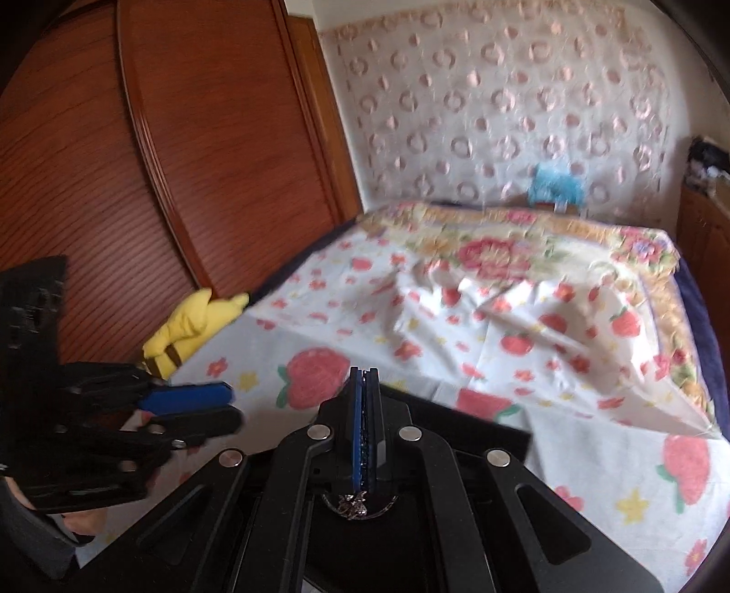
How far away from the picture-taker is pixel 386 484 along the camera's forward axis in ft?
0.216

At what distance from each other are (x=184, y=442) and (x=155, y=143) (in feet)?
2.850

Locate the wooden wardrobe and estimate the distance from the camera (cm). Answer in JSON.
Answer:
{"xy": [137, 183], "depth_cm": 55.8}

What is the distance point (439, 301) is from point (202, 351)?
1.876ft

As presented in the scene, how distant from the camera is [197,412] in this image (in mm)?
120

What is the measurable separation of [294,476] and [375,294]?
0.678m

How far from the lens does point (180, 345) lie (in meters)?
0.535

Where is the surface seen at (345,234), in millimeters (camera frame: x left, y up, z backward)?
(75, 297, -1121)

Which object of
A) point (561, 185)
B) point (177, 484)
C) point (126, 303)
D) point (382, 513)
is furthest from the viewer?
point (561, 185)

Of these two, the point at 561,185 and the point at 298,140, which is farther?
the point at 561,185

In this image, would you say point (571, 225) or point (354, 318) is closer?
point (354, 318)

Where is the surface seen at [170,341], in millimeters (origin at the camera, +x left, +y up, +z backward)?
(436, -77, -523)

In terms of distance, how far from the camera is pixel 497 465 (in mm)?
61

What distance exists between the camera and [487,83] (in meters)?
1.175

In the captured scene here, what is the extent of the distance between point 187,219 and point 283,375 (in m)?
0.708

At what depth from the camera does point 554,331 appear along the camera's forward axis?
548mm

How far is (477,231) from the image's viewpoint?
1.029m

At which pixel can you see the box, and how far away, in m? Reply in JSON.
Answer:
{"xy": [479, 429], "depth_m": 0.138}

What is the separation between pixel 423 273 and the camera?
824mm
